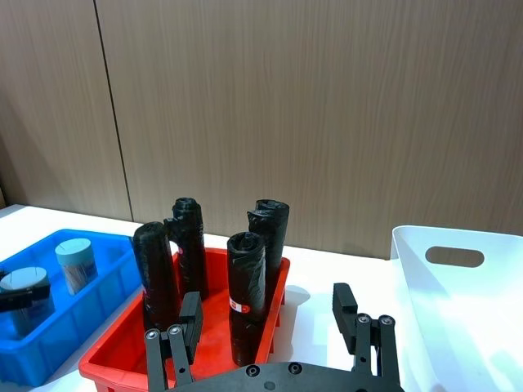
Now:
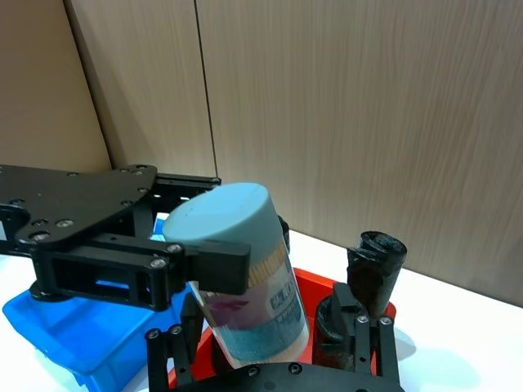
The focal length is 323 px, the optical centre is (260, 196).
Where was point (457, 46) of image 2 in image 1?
[307, 73]
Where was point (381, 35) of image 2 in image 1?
[257, 65]
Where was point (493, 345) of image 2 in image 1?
[361, 284]
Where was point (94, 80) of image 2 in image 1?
out of view
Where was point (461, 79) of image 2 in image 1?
[313, 95]
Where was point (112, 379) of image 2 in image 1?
[42, 360]
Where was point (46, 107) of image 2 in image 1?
out of view
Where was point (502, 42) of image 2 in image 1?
[332, 70]
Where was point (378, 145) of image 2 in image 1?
[265, 148]
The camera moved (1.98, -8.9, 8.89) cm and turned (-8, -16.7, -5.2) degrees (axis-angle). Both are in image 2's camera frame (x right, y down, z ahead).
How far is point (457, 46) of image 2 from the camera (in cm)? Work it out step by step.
Match in image 1: (307, 73)
Lens distortion: small
Corrected for the turn = (307, 73) rotated by (8, 16.7, 5.2) degrees = (434, 12)
Parallax in y = 12 - 46 = -34 px
Pixels from centre = 12 - 196 = -184 px
Depth = (focal length × move down - pixels from centre × move ahead) / parallax = (323 × (-8.9) - (-184) × 8.89) / (-34) = (-2874.7 - (-1635.76)) / (-34) = -1238.94 / (-34) = 36.4 cm
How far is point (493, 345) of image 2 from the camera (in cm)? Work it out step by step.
Match in image 1: (361, 284)
Lens distortion: small
Corrected for the turn = (361, 284) rotated by (8, 16.7, 5.2) degrees = (465, 260)
Parallax in y = 260 - 345 = -85 px
Pixels from centre = 260 - 196 = 64 px
Depth = (focal length × move down - pixels from centre × move ahead) / parallax = (323 × (-8.9) - 64 × 8.89) / (-85) = (-2874.7 - 568.96) / (-85) = -3443.66 / (-85) = 40.5 cm
